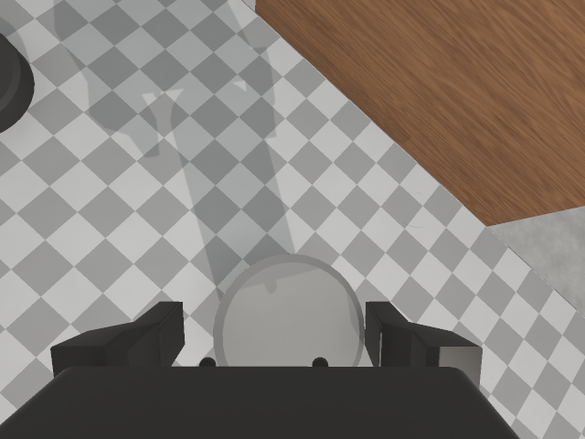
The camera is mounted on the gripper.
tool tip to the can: 1.4 cm.
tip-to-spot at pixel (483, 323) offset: Right: 17.3 cm, down: 6.3 cm and forward: 12.8 cm.
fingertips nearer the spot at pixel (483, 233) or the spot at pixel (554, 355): The spot at pixel (483, 233).
